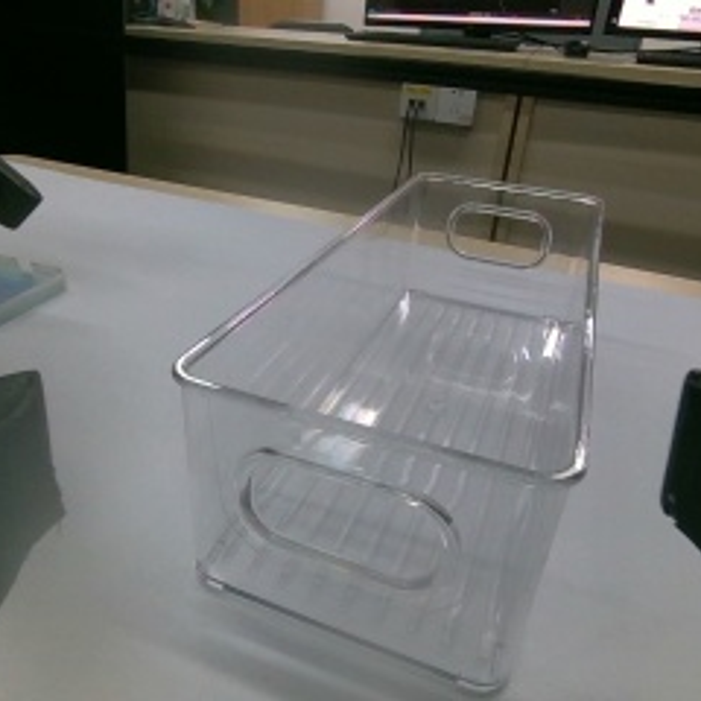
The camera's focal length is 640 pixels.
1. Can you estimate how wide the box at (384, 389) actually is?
Approximately 9.9 centimeters.
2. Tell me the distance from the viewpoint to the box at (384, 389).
29.0 centimeters from the camera.
